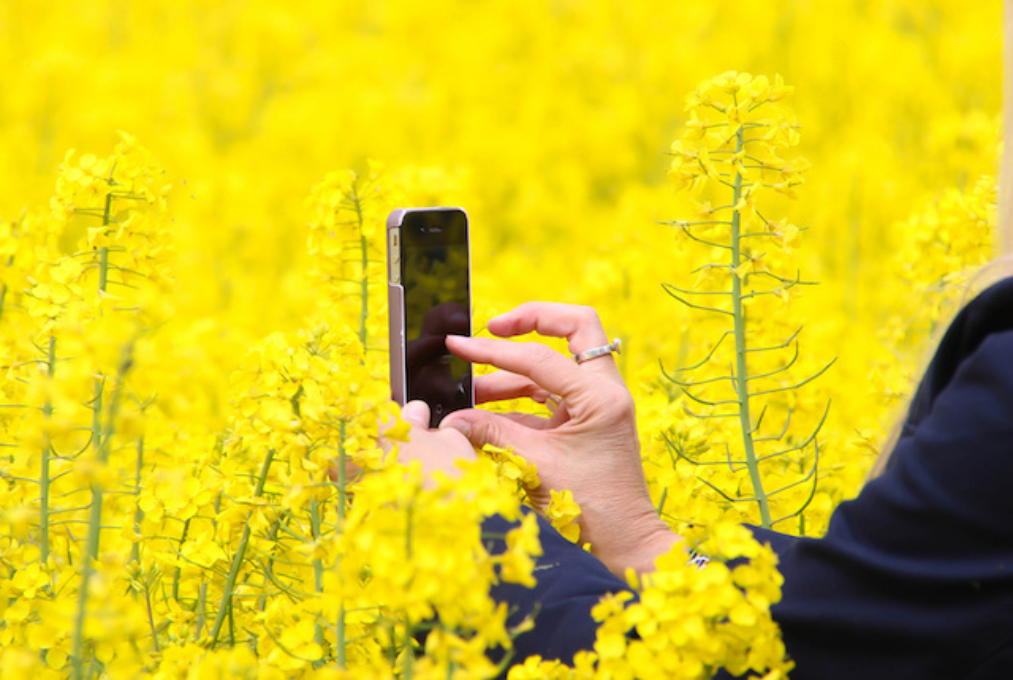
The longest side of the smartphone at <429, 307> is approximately 4 in.
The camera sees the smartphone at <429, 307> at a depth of 35 in.
